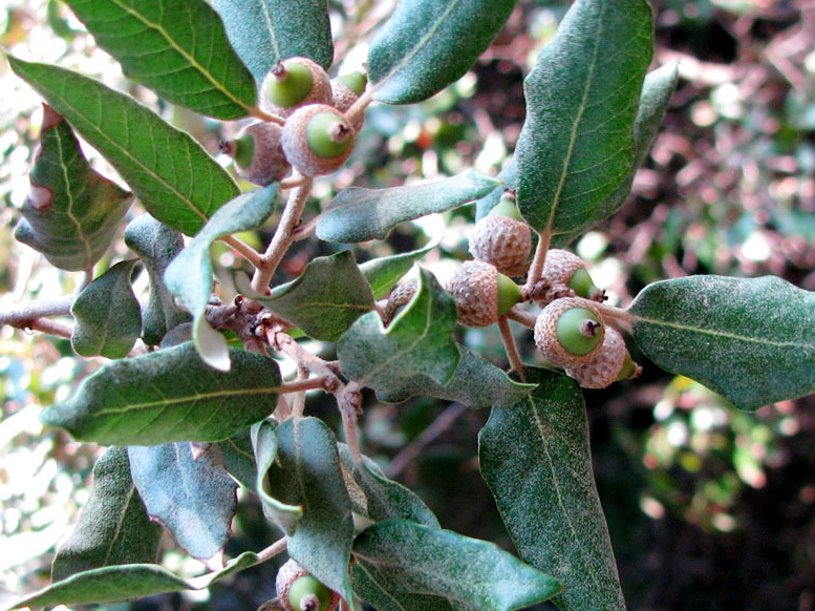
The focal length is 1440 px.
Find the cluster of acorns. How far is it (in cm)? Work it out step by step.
Pixel: (554, 288)
Endpoints: (470, 235), (633, 376)
Span in the image = sqrt((633 - 470)^2 + (376 - 235)^2) = 216 px
Actual span ≈ 3.6 cm
Distance = focal length * actual span / span in the image = 1440 * 3.6 / 216 = 24.0 cm
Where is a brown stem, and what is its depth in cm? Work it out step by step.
Pixel: (281, 237)
Endpoints: (257, 292), (308, 178)
Span in the image = sqrt((308 - 257)^2 + (292 - 178)^2) = 125 px
Actual span ≈ 2.1 cm
Distance = focal length * actual span / span in the image = 1440 * 2.1 / 125 = 24.2 cm
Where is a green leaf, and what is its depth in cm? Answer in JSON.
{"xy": [774, 339], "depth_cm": 23.8}
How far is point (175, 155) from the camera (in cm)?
23.4
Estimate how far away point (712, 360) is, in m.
0.245
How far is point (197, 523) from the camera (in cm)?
24.4
